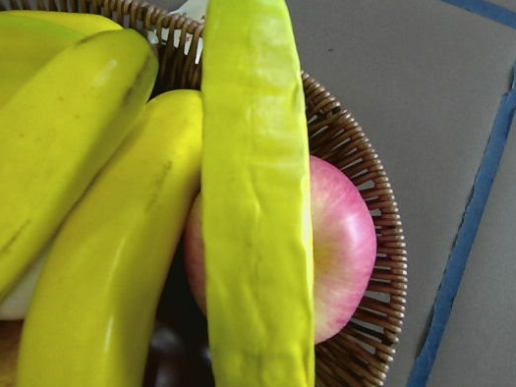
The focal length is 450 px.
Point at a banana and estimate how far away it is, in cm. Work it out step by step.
Pixel: (89, 317)
Edge pixels: (56, 236), (168, 266)
Span in pixels = sqrt((168 - 56)^2 + (266 - 236)^2) = 116 px
True span: about 4.0 cm
Depth = focal length * true span / span in pixels = 450 * 4.0 / 116 = 15.5 cm
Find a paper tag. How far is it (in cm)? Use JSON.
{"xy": [195, 8], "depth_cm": 26.4}
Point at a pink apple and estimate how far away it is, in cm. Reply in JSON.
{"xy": [343, 231], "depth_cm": 17.0}
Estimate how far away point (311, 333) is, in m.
0.126
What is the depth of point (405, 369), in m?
0.244
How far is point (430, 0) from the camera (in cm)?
27.2
